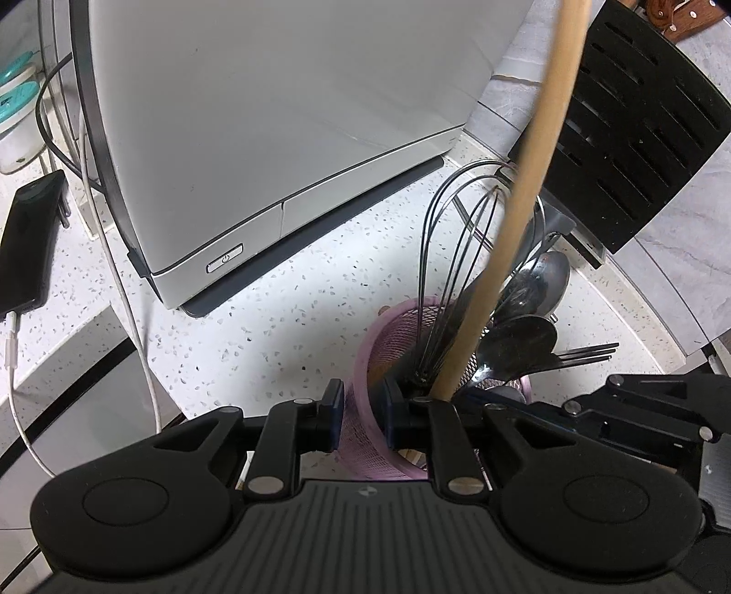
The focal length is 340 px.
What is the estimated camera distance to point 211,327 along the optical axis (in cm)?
22.0

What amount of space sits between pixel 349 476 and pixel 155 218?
0.603 feet

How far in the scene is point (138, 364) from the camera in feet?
0.91

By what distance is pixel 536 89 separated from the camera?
0.29 meters

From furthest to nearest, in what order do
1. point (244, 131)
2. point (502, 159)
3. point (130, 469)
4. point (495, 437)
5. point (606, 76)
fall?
point (502, 159) > point (606, 76) > point (244, 131) > point (495, 437) > point (130, 469)

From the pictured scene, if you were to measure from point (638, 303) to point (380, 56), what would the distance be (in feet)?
1.33

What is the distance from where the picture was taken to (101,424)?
240mm

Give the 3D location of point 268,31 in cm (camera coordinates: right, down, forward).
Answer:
(-4.0, -11.0, 9.9)

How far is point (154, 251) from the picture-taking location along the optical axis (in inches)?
5.76

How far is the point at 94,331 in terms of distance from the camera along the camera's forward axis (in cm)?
20.3

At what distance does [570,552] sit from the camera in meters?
0.04

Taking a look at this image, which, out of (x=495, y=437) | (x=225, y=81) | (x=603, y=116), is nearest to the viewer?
(x=495, y=437)

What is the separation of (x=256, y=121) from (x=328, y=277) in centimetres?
14.6

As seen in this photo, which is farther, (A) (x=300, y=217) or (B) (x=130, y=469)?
(A) (x=300, y=217)

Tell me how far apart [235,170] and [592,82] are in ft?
1.02

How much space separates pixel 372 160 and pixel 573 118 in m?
0.20

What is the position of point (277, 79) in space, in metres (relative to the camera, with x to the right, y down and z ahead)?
(-0.041, -0.102, 0.125)

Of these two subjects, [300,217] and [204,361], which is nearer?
[204,361]

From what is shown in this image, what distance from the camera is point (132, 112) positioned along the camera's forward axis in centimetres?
8.4

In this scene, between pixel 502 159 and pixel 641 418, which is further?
pixel 502 159

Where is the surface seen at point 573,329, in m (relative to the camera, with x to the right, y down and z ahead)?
(0.224, 0.027, 0.321)

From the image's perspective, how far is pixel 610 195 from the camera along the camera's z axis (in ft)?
0.87

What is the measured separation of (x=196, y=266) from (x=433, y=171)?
0.31 m
